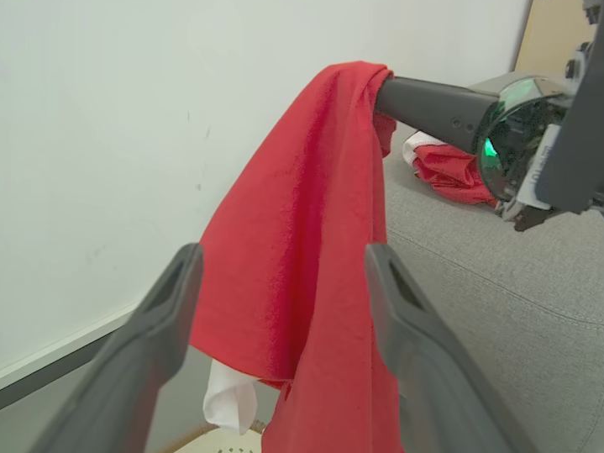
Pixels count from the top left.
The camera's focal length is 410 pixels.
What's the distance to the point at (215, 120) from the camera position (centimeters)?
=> 69.0 cm
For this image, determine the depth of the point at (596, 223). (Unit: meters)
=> 0.484 m
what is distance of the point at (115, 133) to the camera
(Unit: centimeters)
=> 57.8 cm
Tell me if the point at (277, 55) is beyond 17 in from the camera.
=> yes
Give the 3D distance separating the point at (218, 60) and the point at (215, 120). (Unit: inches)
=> 3.7 in
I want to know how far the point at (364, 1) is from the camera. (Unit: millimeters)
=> 826 mm
